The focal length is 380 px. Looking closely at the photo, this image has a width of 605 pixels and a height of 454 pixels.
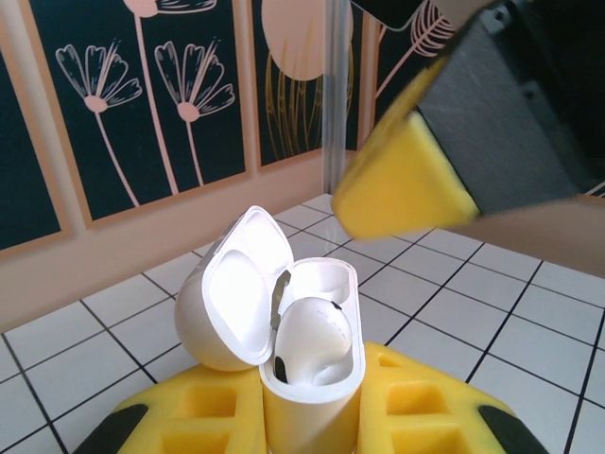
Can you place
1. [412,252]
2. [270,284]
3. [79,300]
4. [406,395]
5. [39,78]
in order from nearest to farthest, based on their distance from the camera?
[406,395], [270,284], [39,78], [79,300], [412,252]

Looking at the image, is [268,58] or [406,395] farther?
[268,58]

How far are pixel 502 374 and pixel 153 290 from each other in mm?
498

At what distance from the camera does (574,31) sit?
10.4 centimetres

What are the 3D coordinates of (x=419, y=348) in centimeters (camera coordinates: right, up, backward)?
(15.0, -15.1, -47.0)

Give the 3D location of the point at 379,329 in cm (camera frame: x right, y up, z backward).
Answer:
(10.6, -13.5, -50.3)

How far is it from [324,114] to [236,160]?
284 mm

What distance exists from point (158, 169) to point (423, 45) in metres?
0.56

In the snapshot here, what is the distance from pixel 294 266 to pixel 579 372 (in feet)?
1.59

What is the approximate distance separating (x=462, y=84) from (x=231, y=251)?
0.256 feet

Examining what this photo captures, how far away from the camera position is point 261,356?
71mm

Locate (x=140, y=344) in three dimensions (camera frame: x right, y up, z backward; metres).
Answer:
(-0.208, -0.150, -0.482)

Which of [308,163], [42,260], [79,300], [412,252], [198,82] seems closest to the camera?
[42,260]

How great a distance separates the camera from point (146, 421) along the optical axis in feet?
0.19

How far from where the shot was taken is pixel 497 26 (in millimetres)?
107

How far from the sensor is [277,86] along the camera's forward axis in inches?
30.19

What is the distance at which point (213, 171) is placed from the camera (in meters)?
0.71

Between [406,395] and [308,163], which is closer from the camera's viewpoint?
[406,395]

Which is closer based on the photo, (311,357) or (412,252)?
(311,357)

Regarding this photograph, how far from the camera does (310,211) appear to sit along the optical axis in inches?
33.90

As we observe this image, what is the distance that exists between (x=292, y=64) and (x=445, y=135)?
753mm

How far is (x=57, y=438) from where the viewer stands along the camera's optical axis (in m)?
0.37

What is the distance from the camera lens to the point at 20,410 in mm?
397
